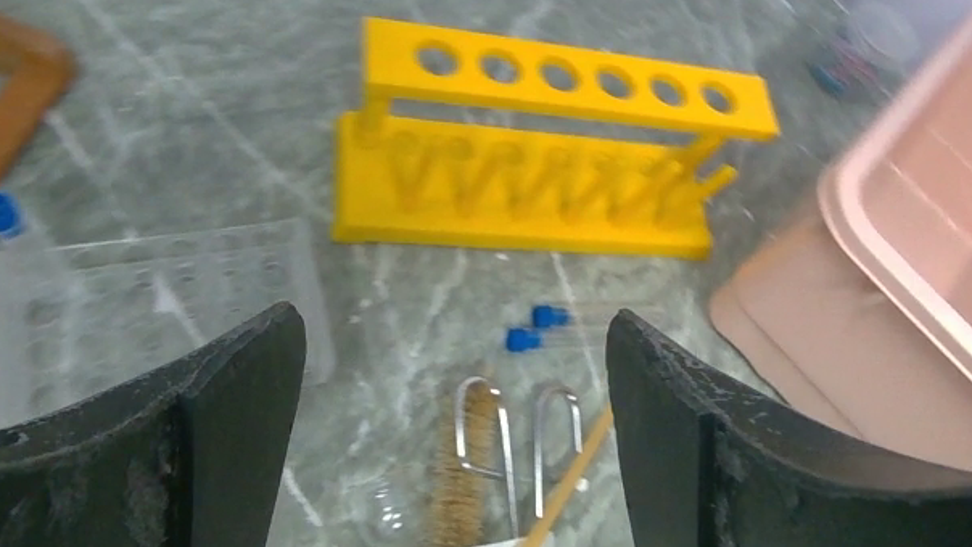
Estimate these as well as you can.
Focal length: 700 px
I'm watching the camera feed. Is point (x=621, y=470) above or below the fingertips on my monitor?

Below.

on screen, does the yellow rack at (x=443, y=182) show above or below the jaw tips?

Above.

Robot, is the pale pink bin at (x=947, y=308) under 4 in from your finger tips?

No.

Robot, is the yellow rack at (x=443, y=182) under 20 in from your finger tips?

Yes.

